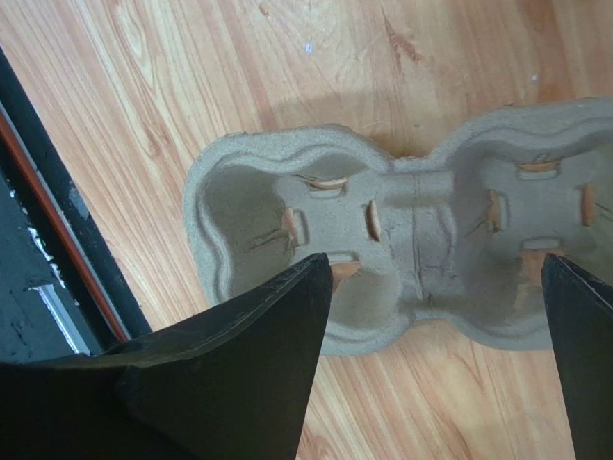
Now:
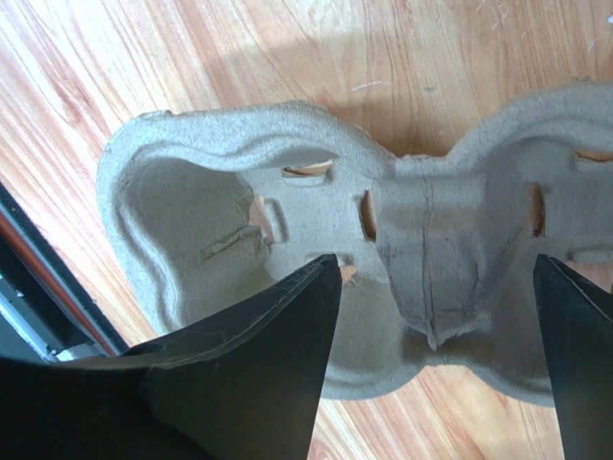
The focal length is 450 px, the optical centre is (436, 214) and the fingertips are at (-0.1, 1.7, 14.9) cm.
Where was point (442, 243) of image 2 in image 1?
[425, 215]
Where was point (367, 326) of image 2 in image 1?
[369, 302]
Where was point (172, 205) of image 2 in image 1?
[231, 206]
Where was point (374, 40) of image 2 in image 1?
[379, 93]
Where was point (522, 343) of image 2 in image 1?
[487, 304]
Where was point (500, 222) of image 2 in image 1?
[467, 208]
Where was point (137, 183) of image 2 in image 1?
[212, 185]
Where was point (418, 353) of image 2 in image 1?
[409, 309]
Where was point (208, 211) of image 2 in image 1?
[254, 214]
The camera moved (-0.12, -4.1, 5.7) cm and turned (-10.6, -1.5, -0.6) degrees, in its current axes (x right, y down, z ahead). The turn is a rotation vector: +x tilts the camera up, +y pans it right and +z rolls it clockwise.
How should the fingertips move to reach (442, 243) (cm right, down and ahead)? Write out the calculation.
Same point in image 1: (425, 215)
Lens distortion: small
With the camera's turn undone = (425, 215) rotated by (10.6, 1.5, 0.6) degrees = (437, 131)
Parallax in y = 131 - 243 = -112 px
Pixels from centre = 131 - 214 = -83 px
Depth = (focal length * move down - pixels from centre * move ahead) / parallax = (450 * (-4.1) - (-83) * 5.7) / (-112) = (-1845 - (-473.1)) / (-112) = -1371.9 / (-112) = 12.2 cm
Right of the camera = (x - centre x) * depth / focal length = (442 - 436) * 12.2 / 450 = 0.2 cm
Down from the camera = (y - centre y) * depth / focal length = (243 - 214) * 12.2 / 450 = 0.8 cm
Offset = (right, down, depth) - fingertips = (0.2, 0.8, 12.2) - (-0.1, 1.7, 14.9) = (0.3, -0.9, -2.7) cm
Between the fingers? no
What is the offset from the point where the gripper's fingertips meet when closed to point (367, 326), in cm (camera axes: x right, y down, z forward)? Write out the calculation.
Same point in image 1: (369, 302)
Lens distortion: small
With the camera's turn undone = (369, 302) rotated by (10.6, 1.5, 0.6) degrees = (382, 217)
Parallax in y = 217 - 326 = -109 px
Pixels from centre = 217 - 214 = 3 px
Depth = (focal length * move down - pixels from centre * move ahead) / parallax = (450 * (-4.1) - 3 * 5.7) / (-109) = (-1845 - 17.1) / (-109) = -1862.1 / (-109) = 17.1 cm
Right of the camera = (x - centre x) * depth / focal length = (367 - 436) * 17.1 / 450 = -2.6 cm
Down from the camera = (y - centre y) * depth / focal length = (326 - 214) * 17.1 / 450 = 4.3 cm
Offset = (right, down, depth) - fingertips = (-2.6, 4.3, 17.1) - (-0.1, 1.7, 14.9) = (-2.5, 2.6, 2.2) cm
Between the fingers? no
